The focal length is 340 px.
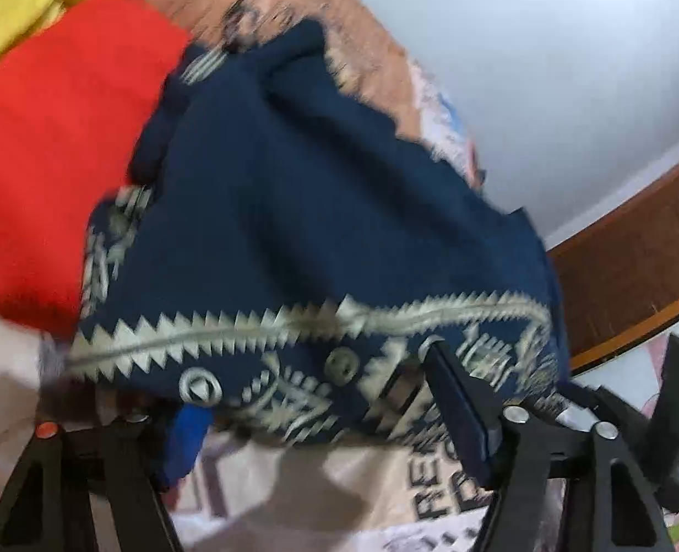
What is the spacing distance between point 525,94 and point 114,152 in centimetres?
157.9

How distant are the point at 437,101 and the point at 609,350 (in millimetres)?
1111

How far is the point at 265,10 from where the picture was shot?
26.1 centimetres

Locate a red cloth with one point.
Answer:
(33, 168)

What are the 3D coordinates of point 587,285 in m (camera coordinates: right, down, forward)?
(1.502, 0.072, 1.649)

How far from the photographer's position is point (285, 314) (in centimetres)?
10.3

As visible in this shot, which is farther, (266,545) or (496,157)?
(496,157)

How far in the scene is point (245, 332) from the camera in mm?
94

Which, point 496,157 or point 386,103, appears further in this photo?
point 496,157

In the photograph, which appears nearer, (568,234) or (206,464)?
(206,464)

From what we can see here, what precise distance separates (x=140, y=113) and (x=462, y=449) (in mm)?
189

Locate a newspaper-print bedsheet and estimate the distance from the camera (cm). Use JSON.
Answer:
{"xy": [326, 538], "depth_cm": 10.9}

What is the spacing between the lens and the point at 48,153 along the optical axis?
0.293 feet

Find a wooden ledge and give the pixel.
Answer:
[668,245]

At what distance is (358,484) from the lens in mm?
132

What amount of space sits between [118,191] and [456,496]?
0.744 feet

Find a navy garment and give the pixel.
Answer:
(304, 212)

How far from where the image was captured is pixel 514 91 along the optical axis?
1164mm

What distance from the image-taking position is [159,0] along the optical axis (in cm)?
18.6

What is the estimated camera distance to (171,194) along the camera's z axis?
97mm

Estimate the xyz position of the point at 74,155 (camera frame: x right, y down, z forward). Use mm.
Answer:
(-107, -48, 99)
